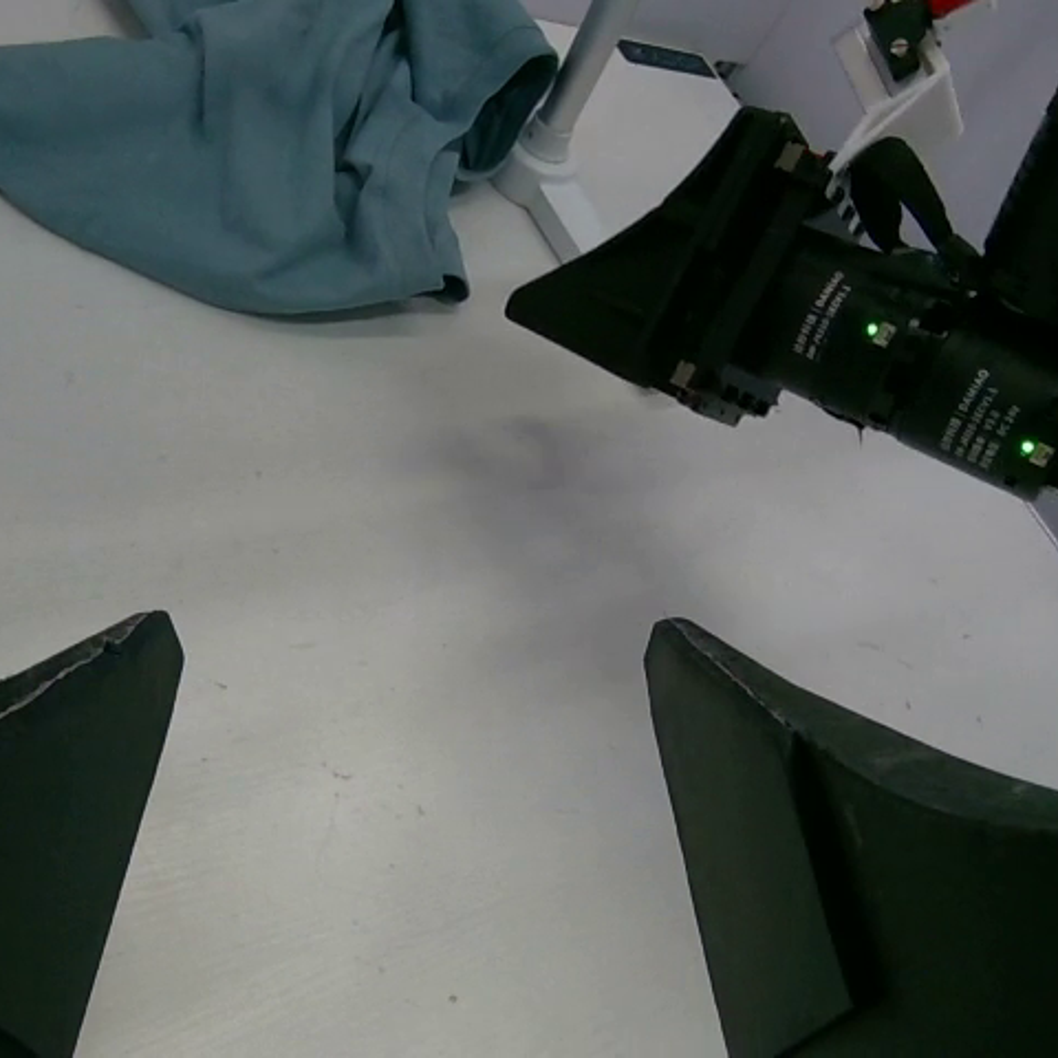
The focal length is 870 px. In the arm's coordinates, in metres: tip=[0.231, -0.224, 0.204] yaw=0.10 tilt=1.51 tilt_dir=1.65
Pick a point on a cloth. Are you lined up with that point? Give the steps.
Cloth: at (263, 153)
Going straight down, the gripper lands at: (201, 881)
Offset right in the image ≈ -0.036 m (measured parallel to the ground, though from here the point appears right of the landing spot)
Offset up in the image ≈ 0.323 m
Image right, in the arm's axes = (cos(yaw), sin(yaw)) = (cos(0.10), sin(0.10)) = (0.995, 0.100)
Image up, in the arm's axes = (-sin(yaw), cos(yaw)) = (-0.100, 0.995)
Move = offset right × image right + offset up × image up = -0.036 × (0.995, 0.100) + 0.323 × (-0.100, 0.995) = (-0.068, 0.318) m
New position = tip + move = (0.231, -0.224) + (-0.068, 0.318) = (0.163, 0.094) m
Length of the move = √((-0.068)² + 0.318²) = 0.325 m
Lined up (within 0.02 m)? 0.325 ≥ 0.02, so no
